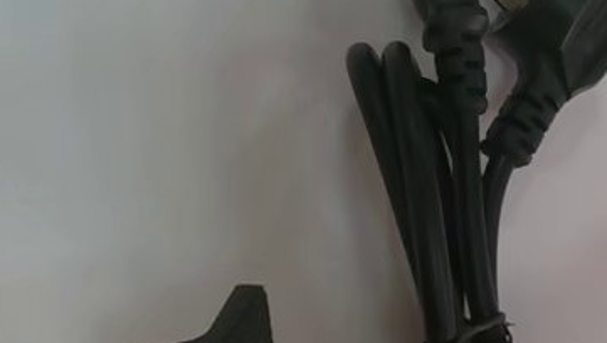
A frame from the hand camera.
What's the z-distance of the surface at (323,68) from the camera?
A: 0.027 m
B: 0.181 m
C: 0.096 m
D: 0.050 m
B
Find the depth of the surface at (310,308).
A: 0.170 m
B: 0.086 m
A
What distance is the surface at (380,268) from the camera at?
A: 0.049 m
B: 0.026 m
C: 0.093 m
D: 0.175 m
D
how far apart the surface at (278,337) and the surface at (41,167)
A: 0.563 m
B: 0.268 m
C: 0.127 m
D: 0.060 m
D
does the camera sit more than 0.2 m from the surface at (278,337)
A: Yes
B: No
B
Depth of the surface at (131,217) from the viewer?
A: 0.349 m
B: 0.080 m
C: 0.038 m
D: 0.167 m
D
